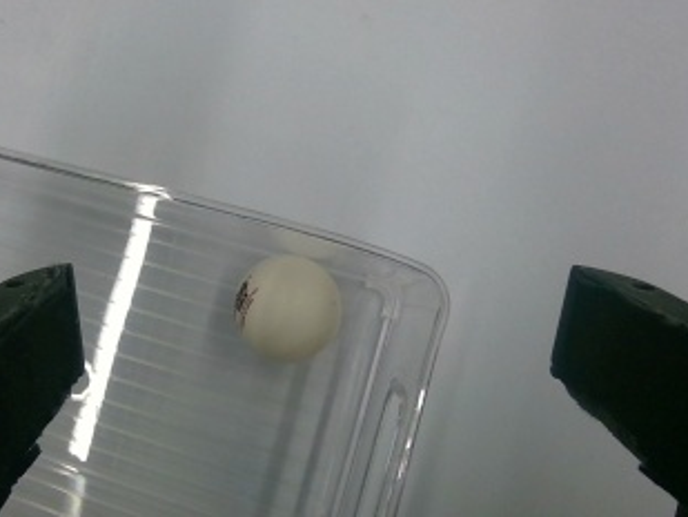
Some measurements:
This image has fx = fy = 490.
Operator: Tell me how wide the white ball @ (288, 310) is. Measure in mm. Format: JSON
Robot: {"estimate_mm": 37}
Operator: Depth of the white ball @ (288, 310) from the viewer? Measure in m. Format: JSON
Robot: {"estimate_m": 0.171}
